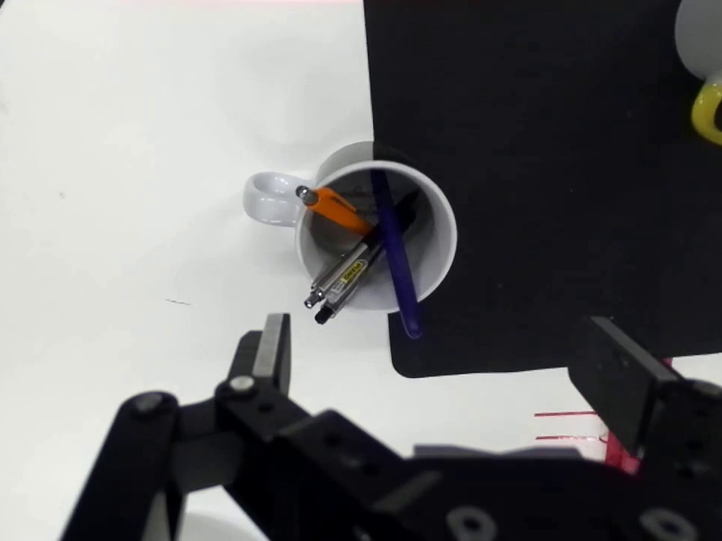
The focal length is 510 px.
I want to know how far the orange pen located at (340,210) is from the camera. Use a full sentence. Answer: The z-distance from the camera to the orange pen located at (340,210) is 0.286 m.
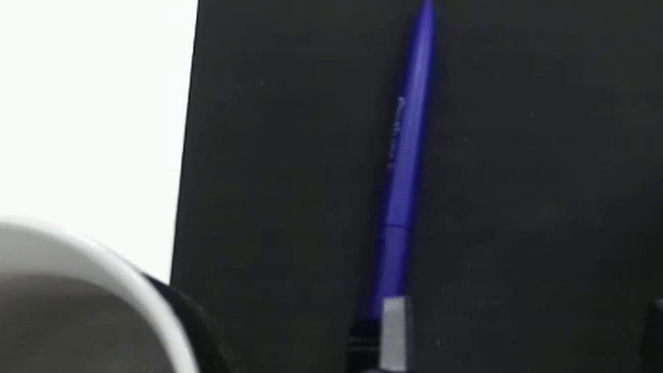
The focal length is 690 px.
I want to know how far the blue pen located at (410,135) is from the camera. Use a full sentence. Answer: The z-distance from the camera to the blue pen located at (410,135) is 0.238 m.
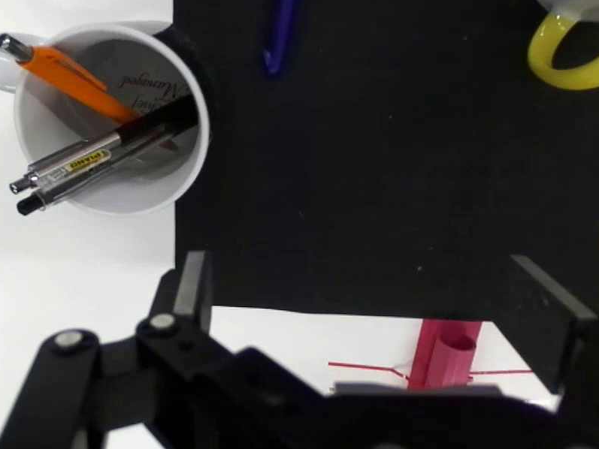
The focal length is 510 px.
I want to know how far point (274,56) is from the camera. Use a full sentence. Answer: The z-distance from the camera to point (274,56) is 0.307 m.
